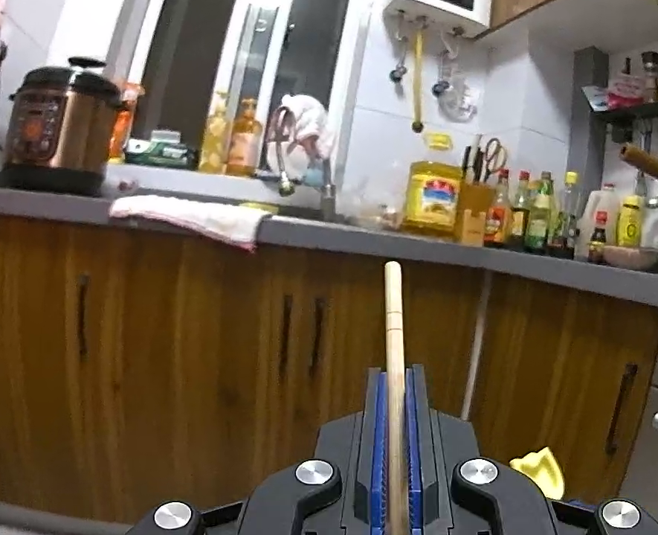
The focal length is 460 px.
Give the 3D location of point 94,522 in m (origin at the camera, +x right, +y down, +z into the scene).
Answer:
(-0.564, 0.572, 0.838)

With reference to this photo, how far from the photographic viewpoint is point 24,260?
745 millimetres

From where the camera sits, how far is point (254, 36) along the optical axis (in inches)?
58.35

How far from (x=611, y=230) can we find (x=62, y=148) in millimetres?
1418

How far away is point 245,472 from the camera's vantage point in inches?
35.70

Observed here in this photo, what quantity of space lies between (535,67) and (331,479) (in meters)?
1.554

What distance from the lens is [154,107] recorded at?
140.9 cm

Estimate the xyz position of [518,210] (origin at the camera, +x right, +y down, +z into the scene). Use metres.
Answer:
(0.523, -0.160, 1.192)

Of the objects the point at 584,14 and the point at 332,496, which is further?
the point at 584,14

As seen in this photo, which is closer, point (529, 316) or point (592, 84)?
point (529, 316)

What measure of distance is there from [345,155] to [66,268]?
3.130 ft

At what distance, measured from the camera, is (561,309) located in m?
0.738

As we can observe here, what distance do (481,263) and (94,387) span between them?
846mm

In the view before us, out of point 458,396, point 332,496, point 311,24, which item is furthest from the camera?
point 311,24

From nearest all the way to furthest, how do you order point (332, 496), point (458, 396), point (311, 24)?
1. point (332, 496)
2. point (458, 396)
3. point (311, 24)

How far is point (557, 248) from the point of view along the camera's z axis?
117.3cm

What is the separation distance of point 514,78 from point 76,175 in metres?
1.321

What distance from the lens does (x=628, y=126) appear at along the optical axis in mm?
1149

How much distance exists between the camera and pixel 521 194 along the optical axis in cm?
120.6

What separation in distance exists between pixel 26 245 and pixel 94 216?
0.165m

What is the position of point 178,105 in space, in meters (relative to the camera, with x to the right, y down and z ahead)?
(-0.522, -0.540, 1.431)

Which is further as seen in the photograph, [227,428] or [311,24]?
[311,24]

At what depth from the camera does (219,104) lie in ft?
4.677
